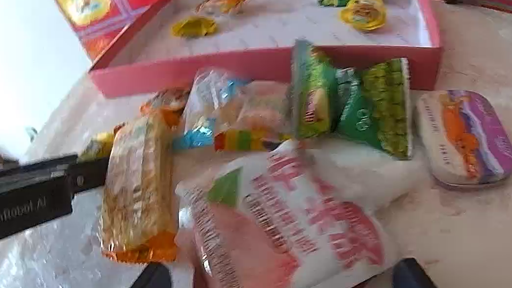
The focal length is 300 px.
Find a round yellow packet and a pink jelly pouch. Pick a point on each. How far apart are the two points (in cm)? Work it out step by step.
Round yellow packet: pixel (365, 11), depth ≈ 20.0 cm
Pink jelly pouch: pixel (278, 244), depth ≈ 10.1 cm
Gap across the image ≈ 16.4 cm
Depth gap = 20.0 − 10.1 = 9.9 cm
Total distance = √(gap across the image² + depth gap²) = √(16.4² + 9.9²) = 19.2 cm
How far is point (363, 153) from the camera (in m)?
0.152
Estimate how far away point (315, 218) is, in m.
0.105
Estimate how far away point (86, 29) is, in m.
0.369
